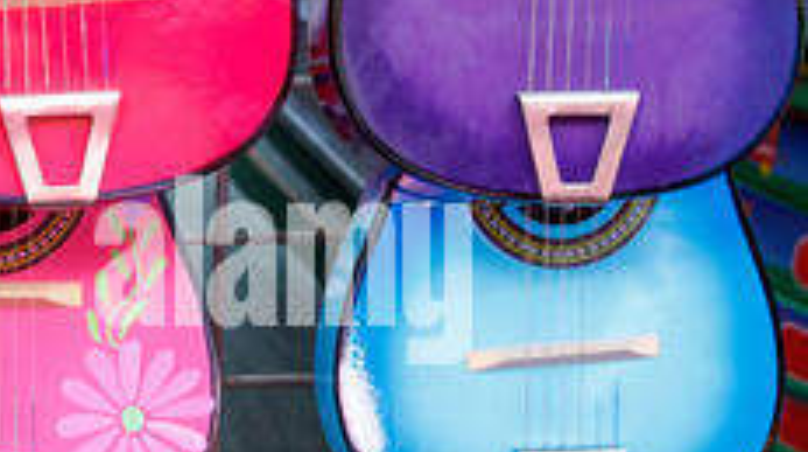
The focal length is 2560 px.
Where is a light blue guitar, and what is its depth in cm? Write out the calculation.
Pixel: (550, 359)
Opposite edges: (320, 348), (778, 369)
Span in the image = √((778 − 320)² + (369 − 348)²) = 458 px
Physical span ≈ 25.3 cm
Distance = focal length × physical span / span in the image = 2560 × 25.3 / 458 = 141.4 cm
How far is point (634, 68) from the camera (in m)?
1.36
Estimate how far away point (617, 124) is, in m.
1.35
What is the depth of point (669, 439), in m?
1.42
